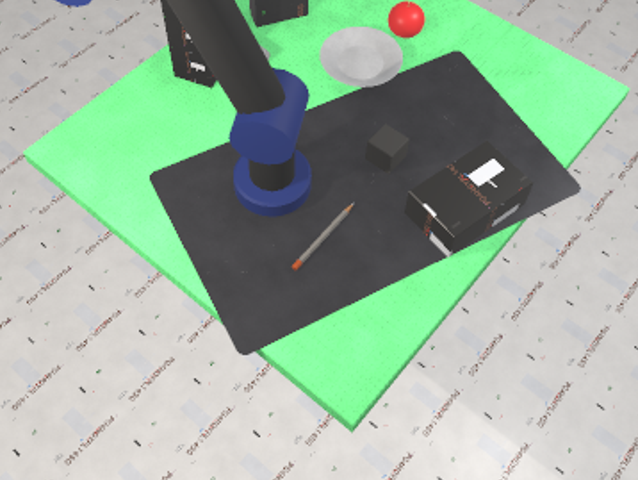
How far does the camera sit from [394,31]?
137.6cm

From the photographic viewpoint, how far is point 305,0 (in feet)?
4.575

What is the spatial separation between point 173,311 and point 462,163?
44.61 inches

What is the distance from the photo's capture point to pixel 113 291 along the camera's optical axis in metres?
2.128

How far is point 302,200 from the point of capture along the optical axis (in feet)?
3.933

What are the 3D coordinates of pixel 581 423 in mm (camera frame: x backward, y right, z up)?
(-1977, 639, -444)

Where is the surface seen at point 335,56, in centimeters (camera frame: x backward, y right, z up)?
(-136.7, 3.0, 32.1)

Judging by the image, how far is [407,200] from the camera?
118.1cm

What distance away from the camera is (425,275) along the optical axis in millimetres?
1156

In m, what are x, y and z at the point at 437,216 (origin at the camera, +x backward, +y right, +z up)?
(-1.138, 0.170, 0.034)

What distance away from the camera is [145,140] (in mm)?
1271

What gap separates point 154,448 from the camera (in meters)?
1.920

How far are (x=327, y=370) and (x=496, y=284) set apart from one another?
1.186 metres

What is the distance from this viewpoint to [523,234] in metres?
2.250
